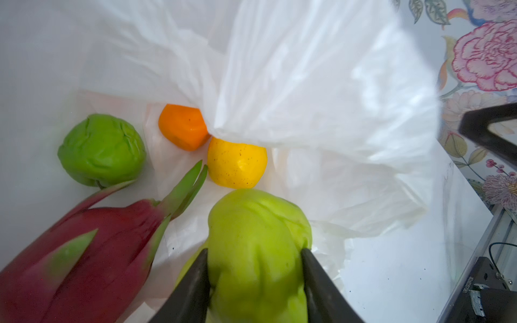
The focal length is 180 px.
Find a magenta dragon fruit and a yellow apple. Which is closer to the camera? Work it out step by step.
Magenta dragon fruit: pixel (83, 252), depth ≈ 12.2 cm
Yellow apple: pixel (236, 162), depth ≈ 19.9 cm
Compare the depths: 12.2 < 19.9
Closer: magenta dragon fruit
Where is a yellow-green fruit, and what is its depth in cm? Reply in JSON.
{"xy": [252, 218], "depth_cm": 8.2}
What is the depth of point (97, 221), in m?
0.14
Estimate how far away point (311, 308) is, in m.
0.08
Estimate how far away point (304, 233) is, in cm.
9.2
